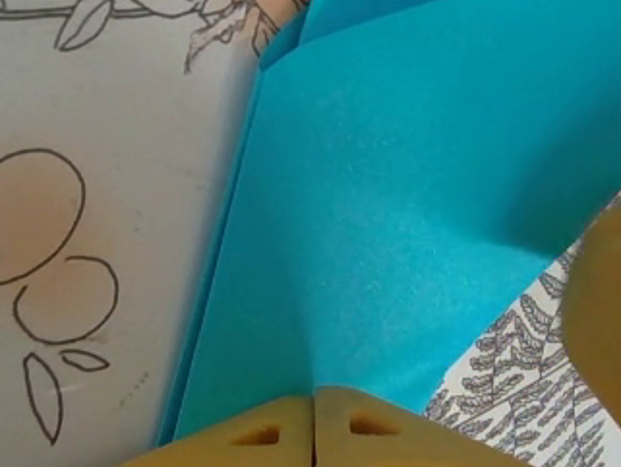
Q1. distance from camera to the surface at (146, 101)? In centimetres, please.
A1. 6.9 cm

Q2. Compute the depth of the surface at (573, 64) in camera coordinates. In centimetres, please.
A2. 9.4 cm

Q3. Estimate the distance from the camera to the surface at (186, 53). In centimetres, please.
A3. 6.9 cm

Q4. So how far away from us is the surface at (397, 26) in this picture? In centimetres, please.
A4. 8.0 cm

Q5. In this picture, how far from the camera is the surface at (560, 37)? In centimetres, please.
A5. 9.2 cm

